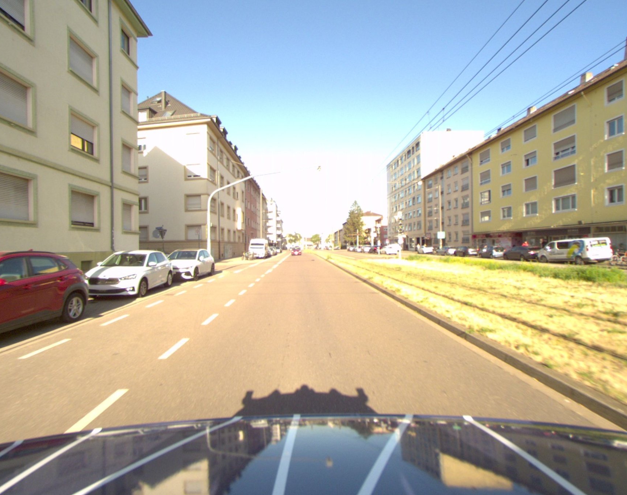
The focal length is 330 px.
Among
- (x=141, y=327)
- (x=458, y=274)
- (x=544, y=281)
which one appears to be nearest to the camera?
(x=141, y=327)

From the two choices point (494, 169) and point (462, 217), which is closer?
point (494, 169)

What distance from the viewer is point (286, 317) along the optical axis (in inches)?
303

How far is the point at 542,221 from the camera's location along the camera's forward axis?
36.9m

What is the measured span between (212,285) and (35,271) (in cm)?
838

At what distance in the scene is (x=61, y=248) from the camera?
12.1 metres

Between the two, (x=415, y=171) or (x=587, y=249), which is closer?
(x=587, y=249)

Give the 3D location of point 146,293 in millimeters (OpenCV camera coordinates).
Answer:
(-6135, 1696, 11868)

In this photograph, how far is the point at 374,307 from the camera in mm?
9125

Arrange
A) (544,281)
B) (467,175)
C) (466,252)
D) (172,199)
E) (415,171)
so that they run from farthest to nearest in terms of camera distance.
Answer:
1. (415,171)
2. (467,175)
3. (466,252)
4. (172,199)
5. (544,281)

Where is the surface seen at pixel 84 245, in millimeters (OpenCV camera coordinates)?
(-9632, -80, 13483)

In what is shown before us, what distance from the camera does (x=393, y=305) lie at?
30.0ft

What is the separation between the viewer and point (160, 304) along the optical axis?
9702 millimetres

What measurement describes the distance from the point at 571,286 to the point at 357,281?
24.4ft

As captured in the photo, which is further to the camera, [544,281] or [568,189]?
[568,189]

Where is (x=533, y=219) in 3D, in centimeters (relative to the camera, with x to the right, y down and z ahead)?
(2434, -306, 3827)

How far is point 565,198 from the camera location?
112 feet

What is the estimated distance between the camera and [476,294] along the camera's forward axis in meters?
10.1

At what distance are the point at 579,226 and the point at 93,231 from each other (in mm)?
36625

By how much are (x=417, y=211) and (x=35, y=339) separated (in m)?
73.3

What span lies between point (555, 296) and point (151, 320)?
1071 centimetres

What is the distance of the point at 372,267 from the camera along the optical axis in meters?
22.7

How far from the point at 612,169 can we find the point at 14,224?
3959 cm
